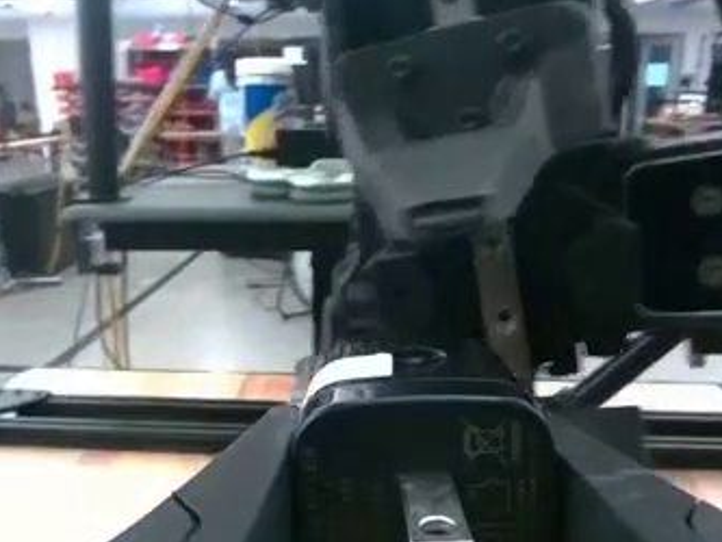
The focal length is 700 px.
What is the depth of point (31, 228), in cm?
374.2
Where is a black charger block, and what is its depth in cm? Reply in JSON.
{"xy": [423, 497], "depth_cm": 8.3}
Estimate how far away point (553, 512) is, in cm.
8.5
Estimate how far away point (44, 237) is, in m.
3.77
